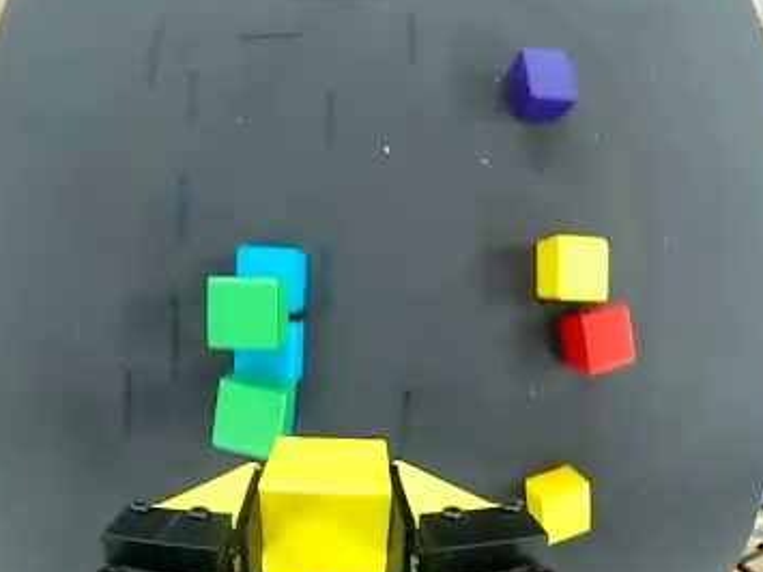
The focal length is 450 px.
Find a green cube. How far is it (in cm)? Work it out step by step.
Pixel: (248, 319)
Edge pixels: (207, 312), (284, 312)
Apparent span = 284 - 207 = 77 px
True span ≈ 3.3 cm
Depth = focal length × true span / apparent span = 450 × 3.3 / 77 = 19.3 cm
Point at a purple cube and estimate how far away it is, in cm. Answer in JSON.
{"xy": [540, 78], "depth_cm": 19.9}
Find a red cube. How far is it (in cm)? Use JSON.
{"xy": [596, 336], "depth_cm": 20.0}
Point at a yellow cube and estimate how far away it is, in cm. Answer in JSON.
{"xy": [325, 487], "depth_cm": 9.7}
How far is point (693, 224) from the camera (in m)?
0.22
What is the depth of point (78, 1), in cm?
25.7
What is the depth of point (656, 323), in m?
0.22
